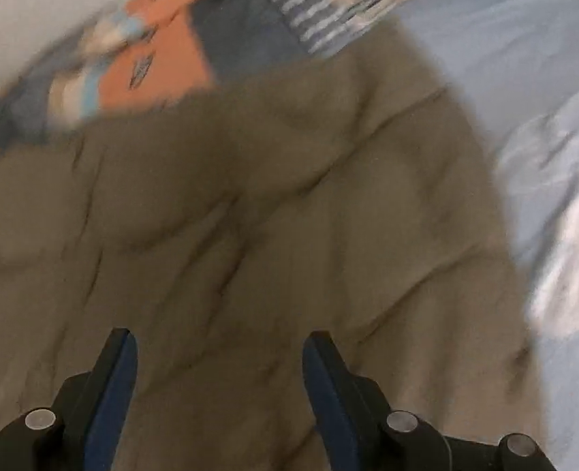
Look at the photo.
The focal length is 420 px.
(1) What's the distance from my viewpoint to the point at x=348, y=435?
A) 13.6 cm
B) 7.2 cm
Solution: B
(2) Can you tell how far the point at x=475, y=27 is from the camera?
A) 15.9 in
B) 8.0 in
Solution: A
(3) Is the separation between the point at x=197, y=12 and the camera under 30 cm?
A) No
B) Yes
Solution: A
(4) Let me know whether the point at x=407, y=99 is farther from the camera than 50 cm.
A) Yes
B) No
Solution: B
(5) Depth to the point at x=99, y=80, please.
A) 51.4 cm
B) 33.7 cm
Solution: A
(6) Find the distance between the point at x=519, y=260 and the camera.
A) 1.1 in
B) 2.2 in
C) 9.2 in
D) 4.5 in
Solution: C
